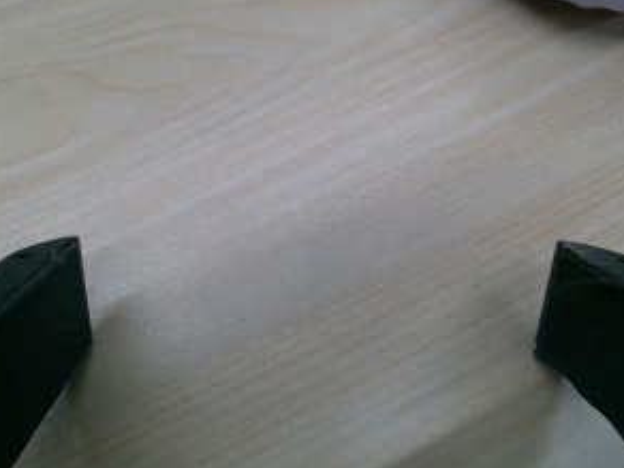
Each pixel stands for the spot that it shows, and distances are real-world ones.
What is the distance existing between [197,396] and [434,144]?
87 mm

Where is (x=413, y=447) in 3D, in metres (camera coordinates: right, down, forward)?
(0.020, 0.043, 0.095)

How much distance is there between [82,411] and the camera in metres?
0.09

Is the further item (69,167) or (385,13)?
(385,13)

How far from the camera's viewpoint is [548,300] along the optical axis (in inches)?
3.46

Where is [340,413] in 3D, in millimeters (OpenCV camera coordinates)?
(6, 37, 96)

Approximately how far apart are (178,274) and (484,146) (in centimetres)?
8.6

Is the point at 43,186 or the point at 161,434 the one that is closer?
the point at 161,434

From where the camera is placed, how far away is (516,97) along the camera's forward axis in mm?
136

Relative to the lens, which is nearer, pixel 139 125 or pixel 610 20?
pixel 139 125

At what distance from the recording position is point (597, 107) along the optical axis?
0.14 meters

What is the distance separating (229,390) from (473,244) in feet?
0.22

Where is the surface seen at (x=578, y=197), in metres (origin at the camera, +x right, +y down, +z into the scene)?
(0.067, -0.009, 0.123)

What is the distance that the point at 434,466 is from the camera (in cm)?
9.4

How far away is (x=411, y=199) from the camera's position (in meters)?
0.12

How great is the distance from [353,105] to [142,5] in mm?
76

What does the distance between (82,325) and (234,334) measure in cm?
3.2

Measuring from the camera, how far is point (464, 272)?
11.2cm

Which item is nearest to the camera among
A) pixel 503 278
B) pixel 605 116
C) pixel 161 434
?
pixel 161 434

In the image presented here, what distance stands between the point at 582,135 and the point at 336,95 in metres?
0.07

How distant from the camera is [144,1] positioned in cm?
14.3

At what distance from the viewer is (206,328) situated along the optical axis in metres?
0.10

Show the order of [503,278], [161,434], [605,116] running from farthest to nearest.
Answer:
[605,116]
[503,278]
[161,434]
